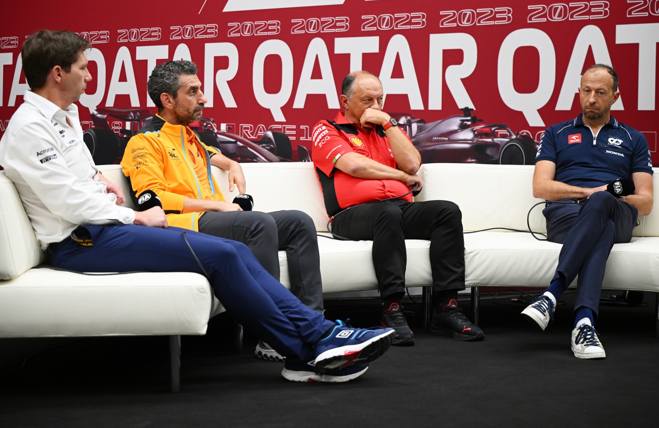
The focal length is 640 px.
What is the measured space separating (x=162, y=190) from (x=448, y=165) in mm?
1542

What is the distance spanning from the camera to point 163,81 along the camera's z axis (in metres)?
2.67

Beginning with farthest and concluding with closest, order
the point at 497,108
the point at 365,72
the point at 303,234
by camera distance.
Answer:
the point at 497,108, the point at 365,72, the point at 303,234

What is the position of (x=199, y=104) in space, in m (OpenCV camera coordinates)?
(-0.55, -0.46, 2.72)

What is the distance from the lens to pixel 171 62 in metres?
2.72

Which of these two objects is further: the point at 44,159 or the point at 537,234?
the point at 537,234

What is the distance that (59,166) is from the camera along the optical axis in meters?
1.96

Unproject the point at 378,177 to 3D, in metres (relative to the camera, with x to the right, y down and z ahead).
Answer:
(0.23, -0.18, 3.06)

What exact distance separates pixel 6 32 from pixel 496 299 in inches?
154

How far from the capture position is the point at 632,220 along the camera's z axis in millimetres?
2920

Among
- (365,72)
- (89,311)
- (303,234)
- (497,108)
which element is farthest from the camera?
(497,108)

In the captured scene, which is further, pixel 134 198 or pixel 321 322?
pixel 134 198

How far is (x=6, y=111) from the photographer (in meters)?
4.66

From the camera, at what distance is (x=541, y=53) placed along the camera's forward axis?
3740mm

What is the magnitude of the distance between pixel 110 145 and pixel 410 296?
2.28 meters

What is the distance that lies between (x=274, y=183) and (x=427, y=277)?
0.93 m

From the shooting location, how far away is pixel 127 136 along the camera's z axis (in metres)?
4.37

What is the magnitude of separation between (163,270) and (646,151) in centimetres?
241

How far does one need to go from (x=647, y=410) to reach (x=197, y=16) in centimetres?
351

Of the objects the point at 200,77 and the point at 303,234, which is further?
the point at 200,77

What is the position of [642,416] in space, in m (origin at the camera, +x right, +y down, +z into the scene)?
(0.89, 0.57, 1.81)

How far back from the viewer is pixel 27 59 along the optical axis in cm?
205

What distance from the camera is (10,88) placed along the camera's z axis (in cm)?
464
